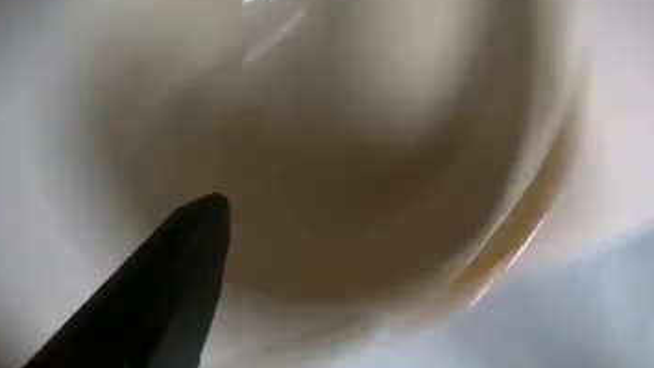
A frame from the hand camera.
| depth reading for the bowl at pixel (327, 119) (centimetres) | 26.9 |
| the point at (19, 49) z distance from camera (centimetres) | 34.1 |
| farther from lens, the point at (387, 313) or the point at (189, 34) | point at (189, 34) |
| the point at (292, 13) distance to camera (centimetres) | 27.4 |
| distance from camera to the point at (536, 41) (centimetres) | 22.6 |
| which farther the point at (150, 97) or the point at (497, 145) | point at (150, 97) |
